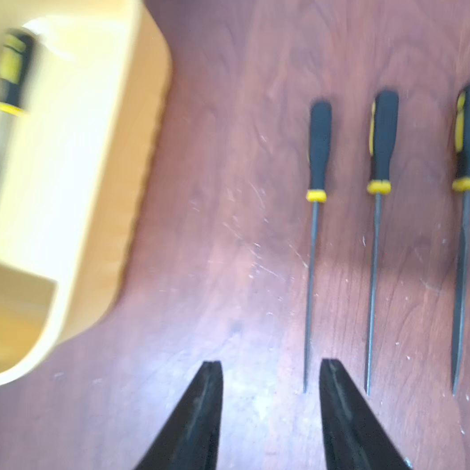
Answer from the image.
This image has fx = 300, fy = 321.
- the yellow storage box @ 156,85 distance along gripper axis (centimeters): 15.7
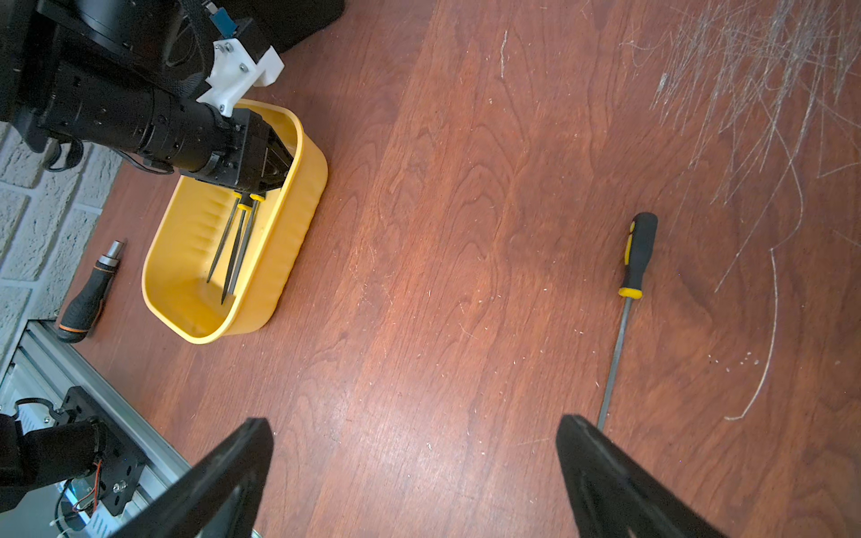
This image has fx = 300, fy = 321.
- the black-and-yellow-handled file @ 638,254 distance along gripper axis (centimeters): 14.1
